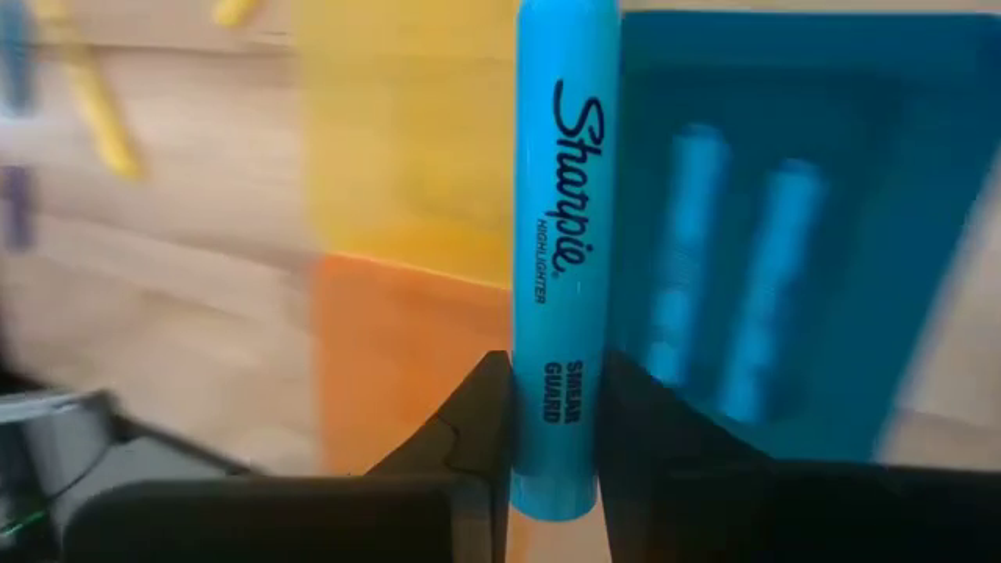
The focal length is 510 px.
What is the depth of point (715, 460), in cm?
6.1
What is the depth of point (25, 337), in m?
0.536
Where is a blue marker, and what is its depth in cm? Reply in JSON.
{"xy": [568, 28], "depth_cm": 7.8}
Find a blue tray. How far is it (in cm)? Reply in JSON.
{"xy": [853, 96], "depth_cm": 19.8}
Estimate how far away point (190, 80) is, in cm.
33.7
